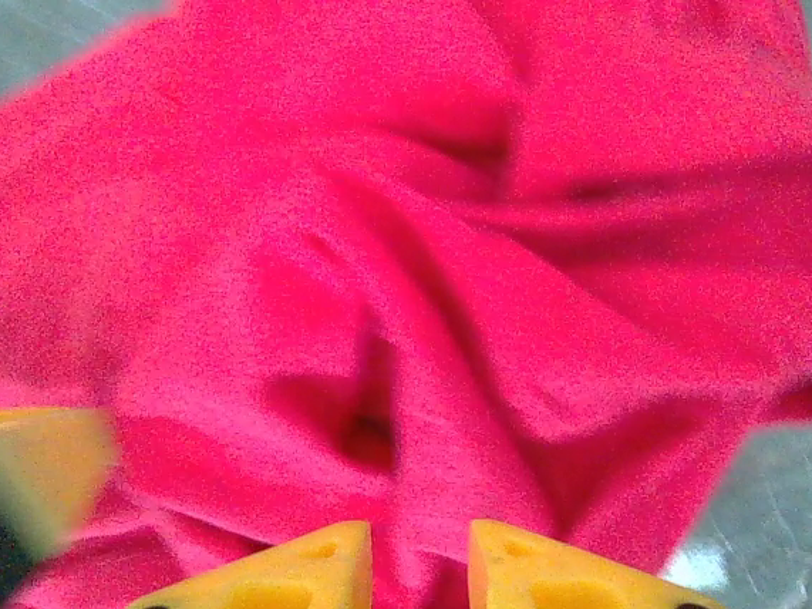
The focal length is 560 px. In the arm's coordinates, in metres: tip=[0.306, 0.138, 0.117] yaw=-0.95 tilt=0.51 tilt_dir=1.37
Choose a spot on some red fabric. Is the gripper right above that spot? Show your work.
Red fabric: at (423, 266)
Going straight down, the gripper lands at: (475, 479)
Error right in the picture ≈ -0.011 m
Error up in the picture ≈ 0.048 m
Picture right, in the arm's axes = (cos(yaw), sin(yaw)) = (cos(-0.95), sin(-0.95)) = (0.582, -0.813)
Picture up, in the arm's axes = (-sin(yaw), cos(yaw)) = (0.813, 0.582)
Move = error right × picture right + error up × picture up = -0.011 × (0.582, -0.813) + 0.048 × (0.813, 0.582) = (0.033, 0.037) m
Goal = tip + move = (0.306, 0.138) + (0.033, 0.037) = (0.339, 0.175) m
Distance to move = √(0.033² + 0.037²) = 0.050 m
Lined up (within 0.02 m)? 0.050 ≥ 0.02, so no
